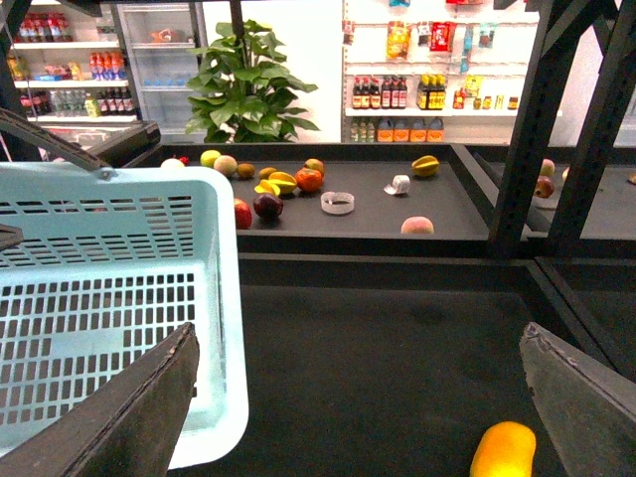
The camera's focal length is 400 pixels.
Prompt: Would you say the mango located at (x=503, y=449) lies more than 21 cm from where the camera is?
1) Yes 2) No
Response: 1

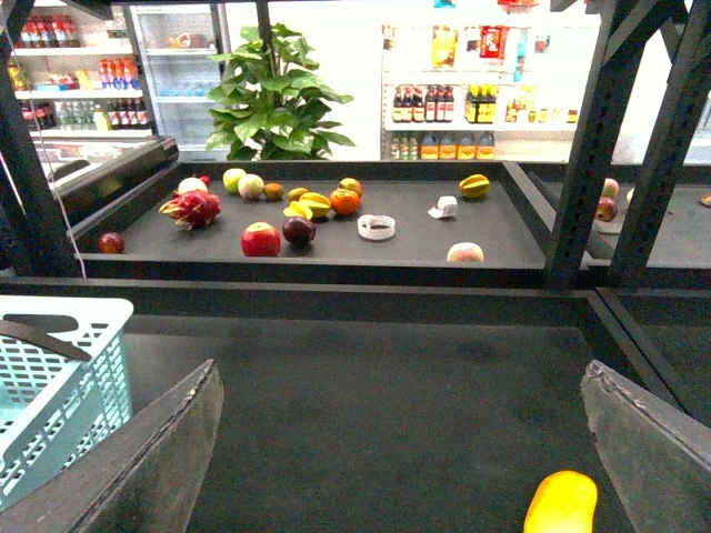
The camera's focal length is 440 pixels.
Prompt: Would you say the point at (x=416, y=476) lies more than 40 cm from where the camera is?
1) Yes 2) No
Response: 1

